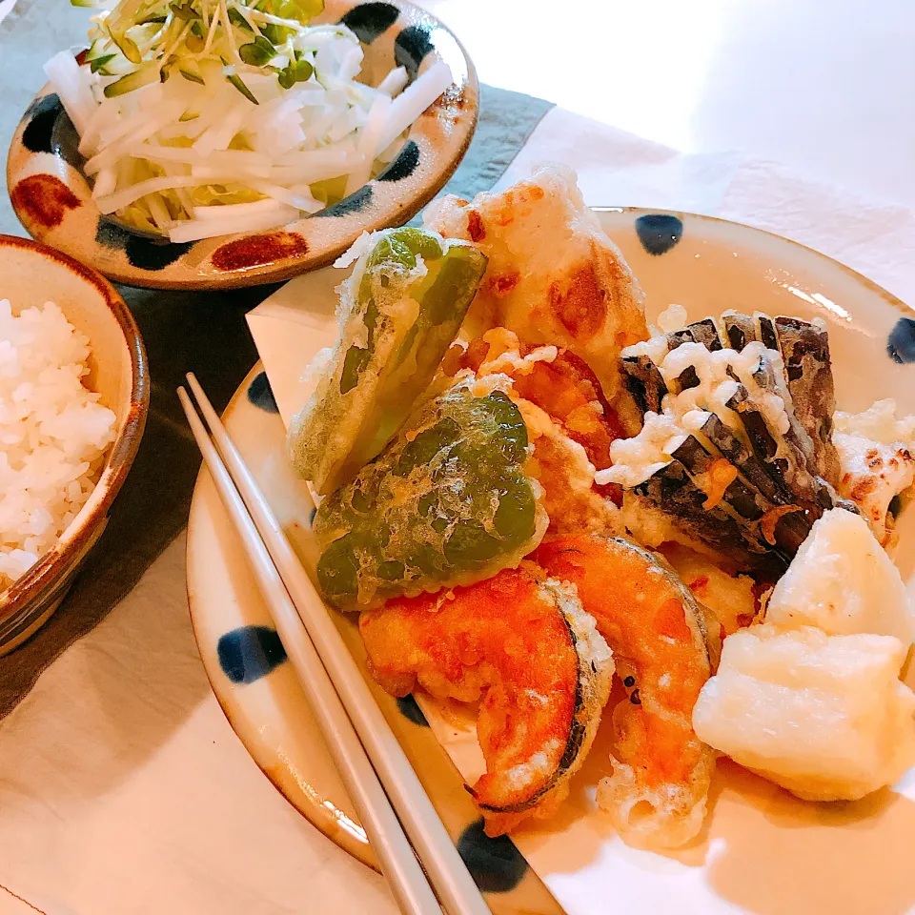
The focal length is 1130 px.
In reality, the white fish tempura at pixel (x=550, y=274) is 2.1 inches wide.
Judging from the image, the green pepper tempura at pixel (x=384, y=350) is about 3.2 inches long.
The longest side of the white fish tempura at pixel (x=550, y=274) is approximately 3.6 inches.
The longest visible dimension of the golden brown fried food at pixel (x=648, y=681) is 3.3 inches.
The distance from the white fish tempura at pixel (x=550, y=274) to the golden brown fried food at pixel (x=648, y=681) is 5.4 inches.
Between the golden brown fried food at pixel (x=648, y=681) and the white fish tempura at pixel (x=550, y=274), the one closer to the camera is the golden brown fried food.
In this image, the depth of the green pepper tempura at pixel (x=384, y=350) is roughly 12.6 inches.
